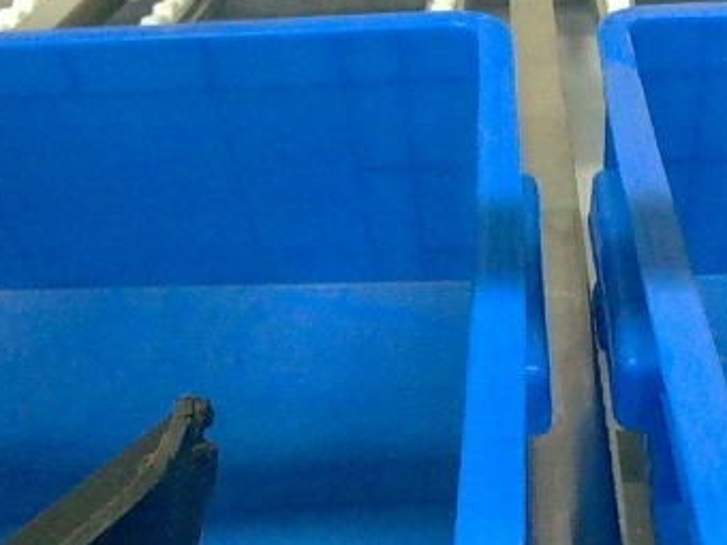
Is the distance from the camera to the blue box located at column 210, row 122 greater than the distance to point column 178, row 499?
Yes.
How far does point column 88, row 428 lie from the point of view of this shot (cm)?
It's roughly 45.1 cm from the lens.
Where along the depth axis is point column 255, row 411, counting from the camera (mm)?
Its depth is about 440 mm.
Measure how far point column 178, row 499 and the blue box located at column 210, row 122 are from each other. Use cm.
Just about 35.6 cm.
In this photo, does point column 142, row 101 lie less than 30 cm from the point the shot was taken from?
No.
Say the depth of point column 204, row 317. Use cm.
I'd estimate 49.3 cm.
